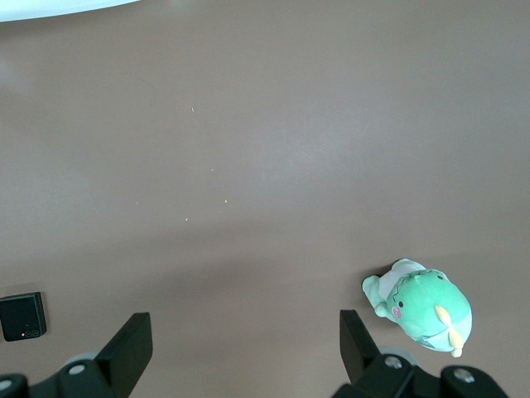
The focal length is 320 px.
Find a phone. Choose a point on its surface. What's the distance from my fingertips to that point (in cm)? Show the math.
Where the fingertips would meet: at (245, 317), depth ≈ 16.4 cm
Phone: at (22, 316), depth ≈ 59.8 cm
Forward = object depth - fingertip depth = 59.8 - 16.4 = 43.4 cm
Right of the fingertips ≈ -44.9 cm
Down from the fingertips ≈ 15.9 cm
Total distance = sqrt(forward^2 + right^2 + down^2) = sqrt(43.4^2 + (-44.9)^2 + 15.9^2) = 64.4 cm
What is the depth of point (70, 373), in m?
0.102
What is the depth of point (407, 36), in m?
0.575
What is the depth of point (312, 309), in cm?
60.9
